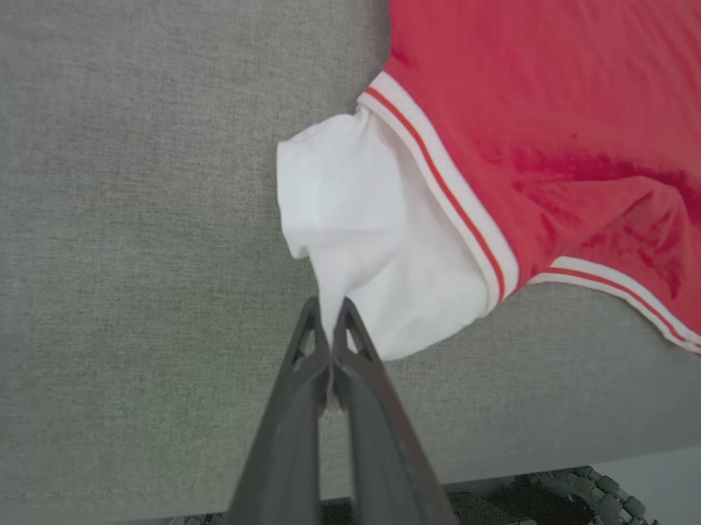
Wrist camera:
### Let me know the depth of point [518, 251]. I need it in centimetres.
About 15.3 cm.

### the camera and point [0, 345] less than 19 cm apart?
yes

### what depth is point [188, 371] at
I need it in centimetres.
I'd estimate 14.4 cm.

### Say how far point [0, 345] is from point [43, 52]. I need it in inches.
About 4.6 in.

